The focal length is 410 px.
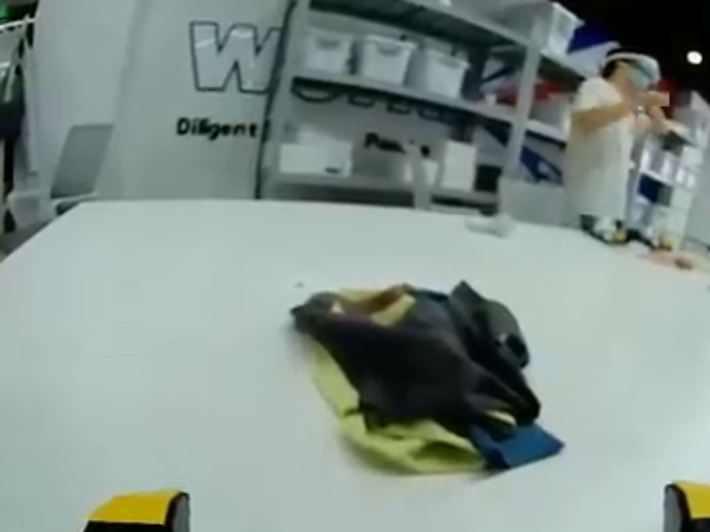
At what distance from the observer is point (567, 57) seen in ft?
10.229

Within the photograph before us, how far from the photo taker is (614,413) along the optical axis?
307 mm

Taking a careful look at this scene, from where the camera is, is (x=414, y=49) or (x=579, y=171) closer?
(x=579, y=171)

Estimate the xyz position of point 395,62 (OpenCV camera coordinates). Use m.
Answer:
(0.178, -1.112, 2.054)

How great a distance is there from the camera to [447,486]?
0.226m

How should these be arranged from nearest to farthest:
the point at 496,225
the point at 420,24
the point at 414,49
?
the point at 496,225 < the point at 414,49 < the point at 420,24

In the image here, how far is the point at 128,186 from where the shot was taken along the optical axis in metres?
2.318

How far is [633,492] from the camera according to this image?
208mm

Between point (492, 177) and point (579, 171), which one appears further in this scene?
point (492, 177)

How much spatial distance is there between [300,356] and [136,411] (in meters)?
0.155

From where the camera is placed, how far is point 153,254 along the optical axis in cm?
57.5

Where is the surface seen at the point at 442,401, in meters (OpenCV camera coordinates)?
(0.056, 0.089, 0.258)

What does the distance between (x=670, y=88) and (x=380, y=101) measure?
392.4 centimetres

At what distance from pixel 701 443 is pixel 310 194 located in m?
2.597

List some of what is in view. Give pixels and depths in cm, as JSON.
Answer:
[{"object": "crumpled garment", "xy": [418, 382], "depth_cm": 27.7}, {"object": "person", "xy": [602, 134], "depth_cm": 145.7}]

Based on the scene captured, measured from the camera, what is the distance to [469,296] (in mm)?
375

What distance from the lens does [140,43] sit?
204.8cm

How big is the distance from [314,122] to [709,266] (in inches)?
94.99
